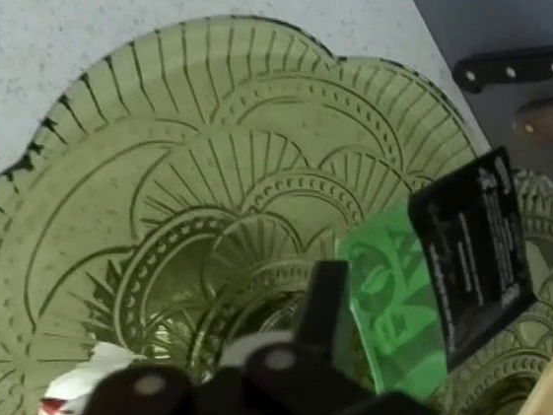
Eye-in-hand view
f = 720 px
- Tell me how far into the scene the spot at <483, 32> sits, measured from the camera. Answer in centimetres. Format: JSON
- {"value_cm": 47.9}
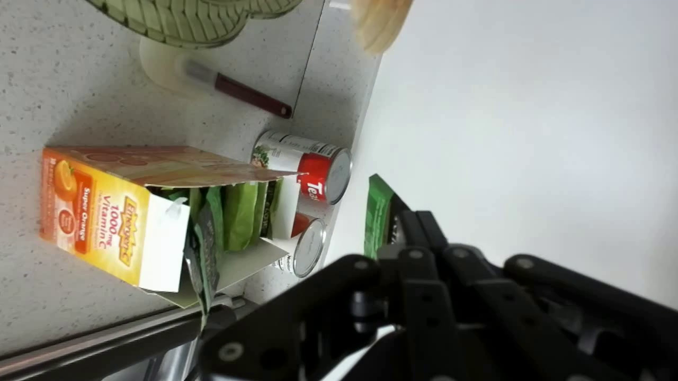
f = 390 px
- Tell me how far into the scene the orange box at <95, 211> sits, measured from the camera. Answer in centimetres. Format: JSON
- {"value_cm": 25.3}
